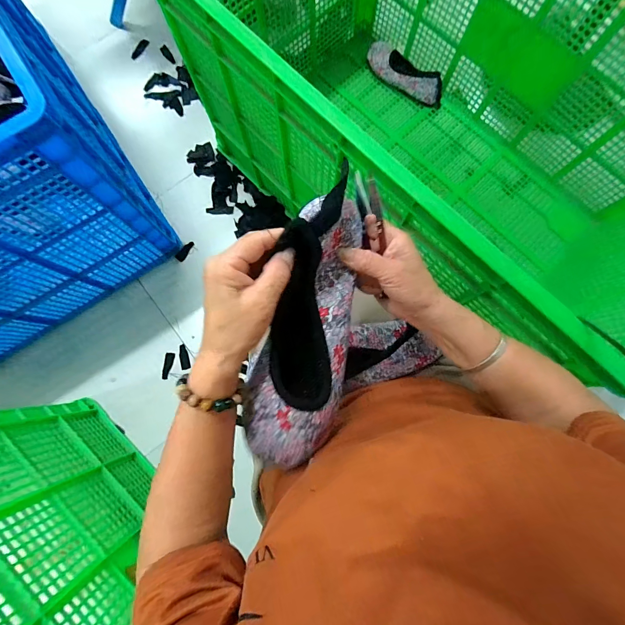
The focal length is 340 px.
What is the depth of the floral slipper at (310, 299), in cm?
30.5
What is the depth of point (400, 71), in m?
1.021
